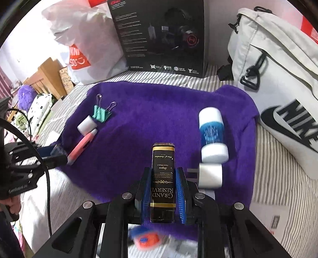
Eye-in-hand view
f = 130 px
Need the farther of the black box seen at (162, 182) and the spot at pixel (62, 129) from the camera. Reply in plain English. Looking at the black box seen at (162, 182) and the spot at pixel (62, 129), the one further back is the spot at pixel (62, 129).
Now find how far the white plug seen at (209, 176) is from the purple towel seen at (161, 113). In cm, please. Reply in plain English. In the real scene, the purple towel seen at (161, 113) and the white plug seen at (209, 176) are separated by 13.8 centimetres, point to point.
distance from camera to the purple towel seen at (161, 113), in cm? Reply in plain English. The purple towel seen at (161, 113) sits 23.0 centimetres from the camera.
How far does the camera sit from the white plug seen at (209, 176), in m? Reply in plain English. The white plug seen at (209, 176) is at a depth of 0.133 metres.
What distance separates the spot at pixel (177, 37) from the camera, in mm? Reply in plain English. Relative to the camera, the spot at pixel (177, 37) sits at a depth of 219 millimetres.
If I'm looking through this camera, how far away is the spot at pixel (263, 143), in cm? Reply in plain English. In this image, the depth of the spot at pixel (263, 143) is roughly 16.9 centimetres.
